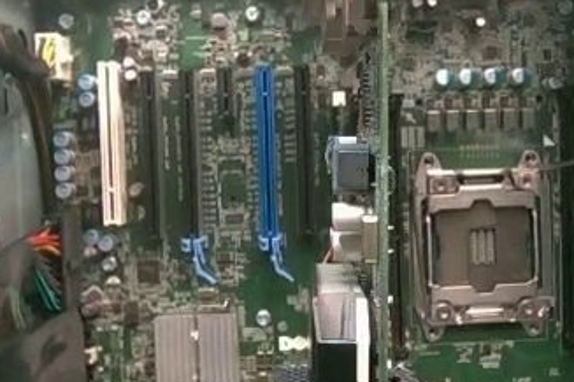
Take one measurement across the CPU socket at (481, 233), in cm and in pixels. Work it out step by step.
Actual span ≈ 8.4 cm
Edge pixels: (479, 169), (484, 323)
Span in the image = √((484 − 479)² + (323 − 169)²) = 154 px
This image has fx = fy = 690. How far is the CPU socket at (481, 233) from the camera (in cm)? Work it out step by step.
Distance from the camera = focal length × actual span / span in the image = 690 × 8.4 / 154 = 37.6 cm
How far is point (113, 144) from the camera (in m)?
0.363
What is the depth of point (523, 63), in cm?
37.7
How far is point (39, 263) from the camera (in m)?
0.335
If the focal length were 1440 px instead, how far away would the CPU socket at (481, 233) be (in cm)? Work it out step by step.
Distance from the camera = focal length × actual span / span in the image = 1440 × 8.4 / 154 = 78.5 cm
